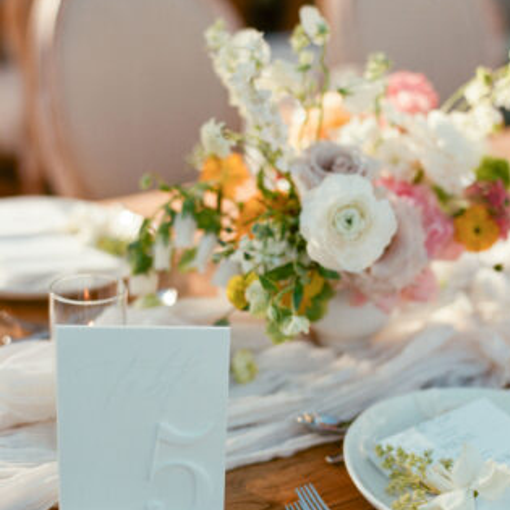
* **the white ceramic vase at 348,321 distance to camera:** 4.9 ft.
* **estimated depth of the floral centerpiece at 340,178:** 4.4 ft.
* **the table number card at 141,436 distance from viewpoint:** 4.0 ft.
